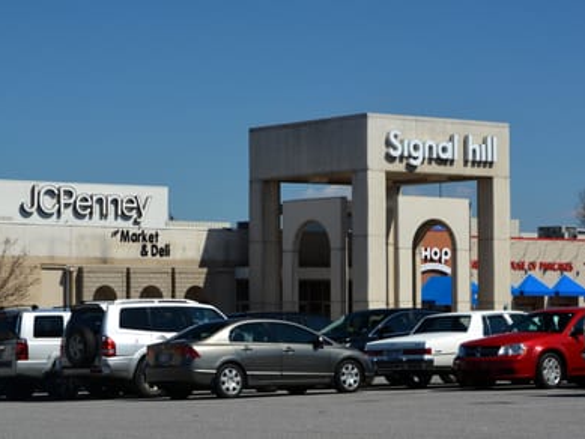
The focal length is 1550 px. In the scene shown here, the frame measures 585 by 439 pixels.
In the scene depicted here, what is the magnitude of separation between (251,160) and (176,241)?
180 inches

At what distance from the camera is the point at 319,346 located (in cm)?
2808

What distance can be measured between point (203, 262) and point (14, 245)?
325 inches

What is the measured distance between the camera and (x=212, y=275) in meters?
61.6

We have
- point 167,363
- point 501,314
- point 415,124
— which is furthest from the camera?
point 415,124

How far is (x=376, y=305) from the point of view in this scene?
5633cm

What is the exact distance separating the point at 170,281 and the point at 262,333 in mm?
32605

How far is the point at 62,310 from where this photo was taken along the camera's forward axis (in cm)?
3013

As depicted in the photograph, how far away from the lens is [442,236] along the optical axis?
6503cm

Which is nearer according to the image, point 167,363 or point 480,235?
point 167,363

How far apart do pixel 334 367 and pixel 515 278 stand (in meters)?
38.6

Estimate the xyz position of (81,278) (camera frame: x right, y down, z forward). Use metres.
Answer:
(-7.77, 2.19, 57.39)

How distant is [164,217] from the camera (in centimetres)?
6859

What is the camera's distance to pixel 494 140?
58.7 m

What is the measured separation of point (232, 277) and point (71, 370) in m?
34.1

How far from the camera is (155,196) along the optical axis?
2688 inches

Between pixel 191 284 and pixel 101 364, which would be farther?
pixel 191 284

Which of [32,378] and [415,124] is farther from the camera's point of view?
[415,124]

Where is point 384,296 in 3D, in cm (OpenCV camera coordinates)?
(333, 281, 5642)

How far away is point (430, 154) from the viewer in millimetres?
57005

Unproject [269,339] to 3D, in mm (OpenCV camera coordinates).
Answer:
(-402, 2131, 27706)

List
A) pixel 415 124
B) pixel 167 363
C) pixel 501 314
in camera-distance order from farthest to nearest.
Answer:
pixel 415 124 → pixel 501 314 → pixel 167 363

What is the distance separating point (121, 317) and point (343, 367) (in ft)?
13.6
